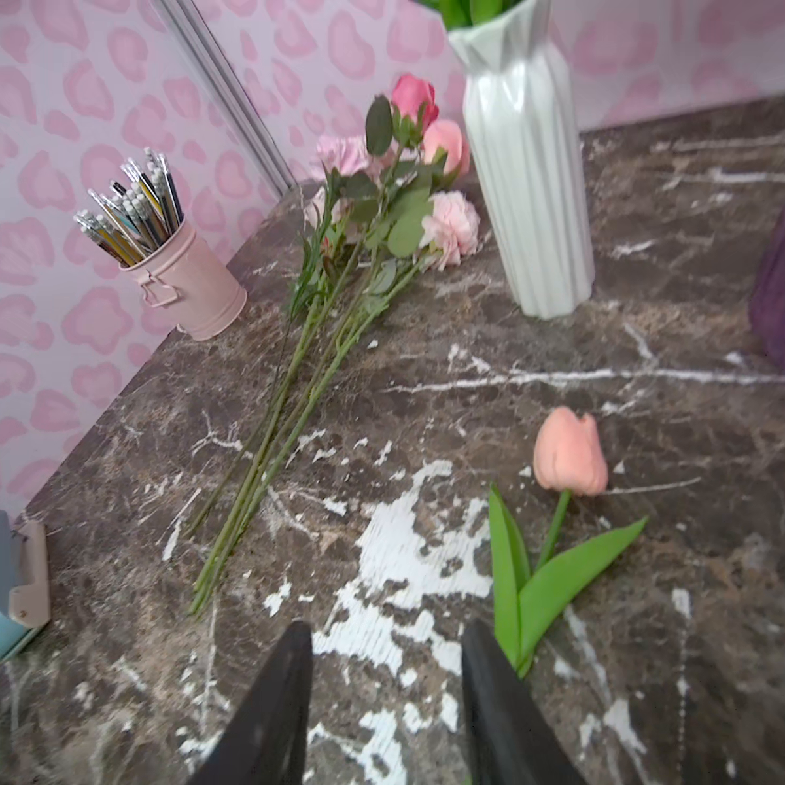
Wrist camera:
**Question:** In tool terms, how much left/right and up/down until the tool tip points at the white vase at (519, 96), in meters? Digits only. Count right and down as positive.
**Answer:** (0.069, -0.115)

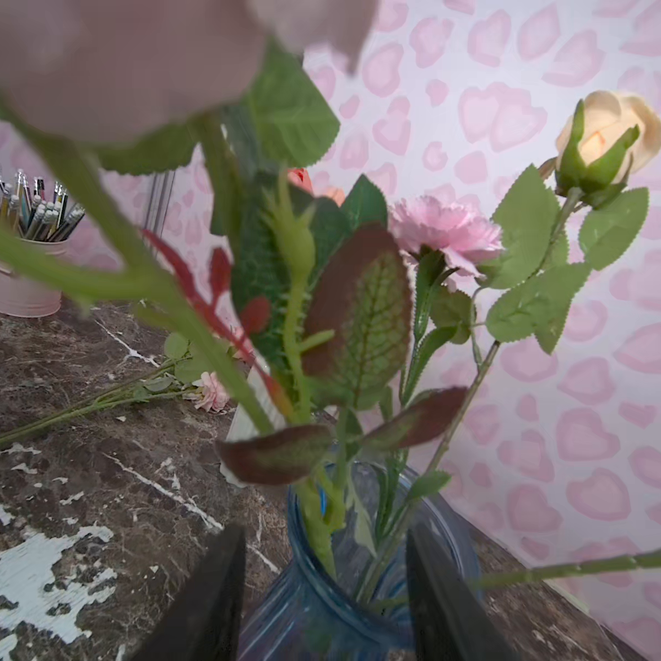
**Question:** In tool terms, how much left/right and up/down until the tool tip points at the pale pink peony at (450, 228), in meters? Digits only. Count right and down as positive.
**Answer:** (0.066, -0.046)

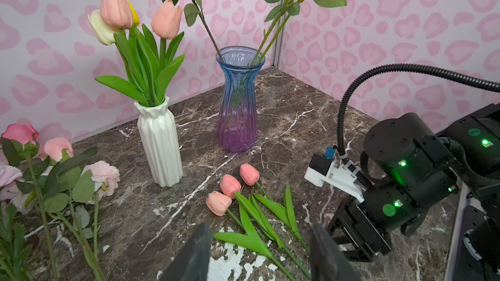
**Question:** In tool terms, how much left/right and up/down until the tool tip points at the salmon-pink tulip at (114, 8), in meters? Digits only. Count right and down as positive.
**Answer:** (-0.180, -0.080)

